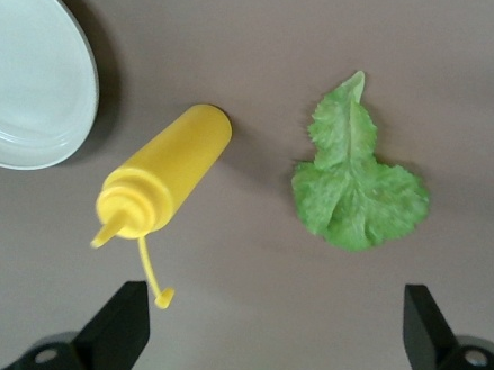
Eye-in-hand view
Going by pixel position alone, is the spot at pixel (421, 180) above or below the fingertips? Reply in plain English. In the camera image, the spot at pixel (421, 180) is above the fingertips.
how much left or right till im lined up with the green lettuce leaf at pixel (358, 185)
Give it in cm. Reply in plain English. The off-center distance of the green lettuce leaf at pixel (358, 185) from the gripper centerline is 5.7 cm to the right.
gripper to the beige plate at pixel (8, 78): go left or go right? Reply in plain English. For alignment with the beige plate at pixel (8, 78), the direction of travel is left.
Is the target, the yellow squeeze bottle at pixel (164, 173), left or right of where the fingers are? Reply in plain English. Compared with the jaws, the yellow squeeze bottle at pixel (164, 173) is off to the left.
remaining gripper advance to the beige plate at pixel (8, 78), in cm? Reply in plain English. Along where the gripper points, the separation between its tips and the beige plate at pixel (8, 78) is 25.6 cm.
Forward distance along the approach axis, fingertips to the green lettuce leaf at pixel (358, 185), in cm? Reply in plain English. The axial distance from the jaws to the green lettuce leaf at pixel (358, 185) is 22.5 cm.
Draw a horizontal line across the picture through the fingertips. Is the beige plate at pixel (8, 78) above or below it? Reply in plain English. The beige plate at pixel (8, 78) appears above the fingertips in the picture.
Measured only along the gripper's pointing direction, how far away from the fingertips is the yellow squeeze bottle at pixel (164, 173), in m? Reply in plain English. The yellow squeeze bottle at pixel (164, 173) lies ahead of the gripper tips, along the gripper axis, by 0.119 m.
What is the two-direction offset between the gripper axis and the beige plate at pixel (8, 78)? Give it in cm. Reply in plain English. The sideways and vertical offset from the gripper's axis to the beige plate at pixel (8, 78) is 26.9 cm to the left and 8.5 cm up.
